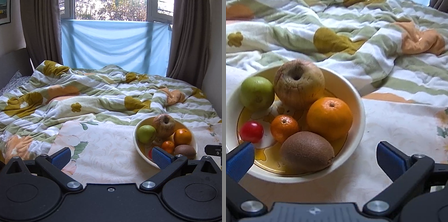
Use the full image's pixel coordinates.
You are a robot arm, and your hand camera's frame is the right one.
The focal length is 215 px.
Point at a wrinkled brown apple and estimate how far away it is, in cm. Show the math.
Pixel: (300, 84)
Endpoints: (279, 99), (318, 67)
Span in pixels = sqrt((318 - 279)**2 + (99 - 67)**2) = 50 px
True span ~ 6.8 cm
Depth = focal length * true span / span in pixels = 215 * 6.8 / 50 = 29.2 cm
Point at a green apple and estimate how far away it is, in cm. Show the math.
Pixel: (256, 92)
Endpoints: (240, 85), (273, 102)
Span in pixels = sqrt((273 - 240)**2 + (102 - 85)**2) = 37 px
True span ~ 5.4 cm
Depth = focal length * true span / span in pixels = 215 * 5.4 / 37 = 31.4 cm
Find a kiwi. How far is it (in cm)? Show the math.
Pixel: (306, 151)
Endpoints: (279, 156), (333, 148)
Span in pixels = sqrt((333 - 279)**2 + (156 - 148)**2) = 55 px
True span ~ 6.2 cm
Depth = focal length * true span / span in pixels = 215 * 6.2 / 55 = 24.2 cm
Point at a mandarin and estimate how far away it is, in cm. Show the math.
Pixel: (285, 128)
Endpoints: (272, 135), (294, 119)
Span in pixels = sqrt((294 - 272)**2 + (135 - 119)**2) = 27 px
True span ~ 3.5 cm
Depth = focal length * true span / span in pixels = 215 * 3.5 / 27 = 27.9 cm
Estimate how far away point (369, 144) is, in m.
0.282
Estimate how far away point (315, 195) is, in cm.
23.6
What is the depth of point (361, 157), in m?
0.270
